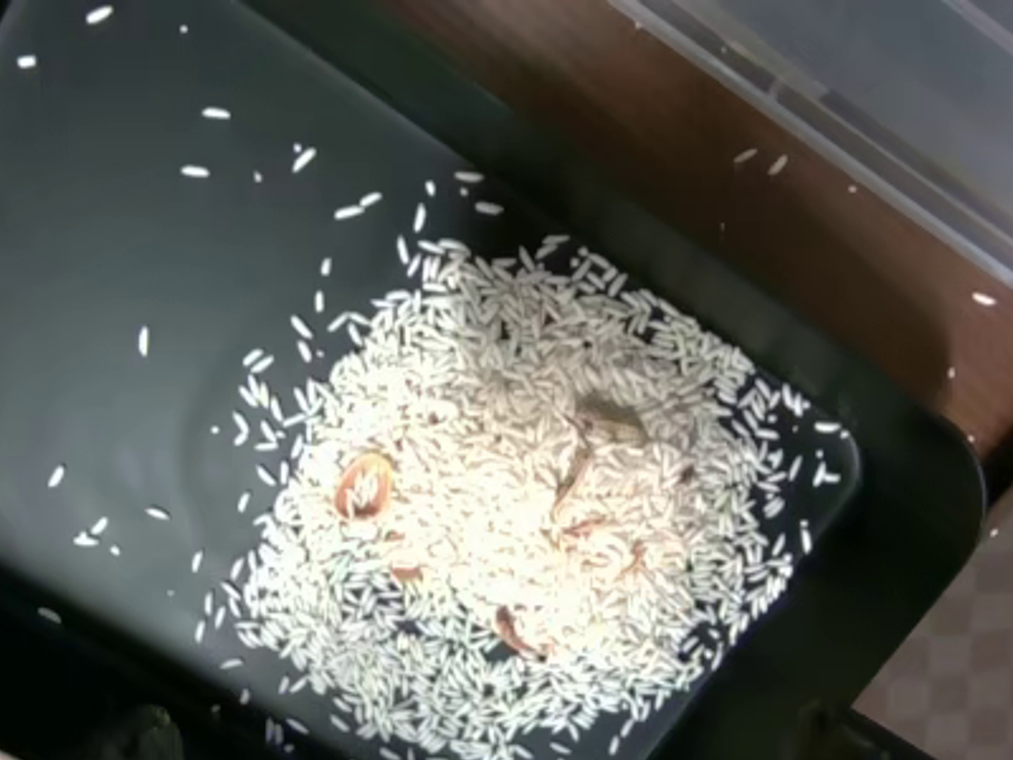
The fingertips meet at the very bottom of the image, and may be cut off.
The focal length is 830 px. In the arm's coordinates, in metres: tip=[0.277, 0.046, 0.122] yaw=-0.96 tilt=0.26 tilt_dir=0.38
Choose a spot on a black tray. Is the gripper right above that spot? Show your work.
Black tray: at (59, 249)
Where the gripper would land: (446, 490)
Gap right in the image ≈ -0.098 m
Gap up in the image ≈ 0.061 m
Image right, in the arm's axes = (cos(yaw), sin(yaw)) = (cos(-0.96), sin(-0.96)) = (0.574, -0.819)
Image up, in the arm's axes = (-sin(yaw), cos(yaw)) = (0.819, 0.574)
Move = gap right × image right + gap up × image up = -0.098 × (0.574, -0.819) + 0.061 × (0.819, 0.574) = (-0.006, 0.115) m
New position = tip + move = (0.277, 0.046) + (-0.006, 0.115) = (0.271, 0.161) m
Length of the move = √((-0.006)² + 0.115²) = 0.115 m
Lined up (within 0.02 m)? 0.115 ≥ 0.02, so no
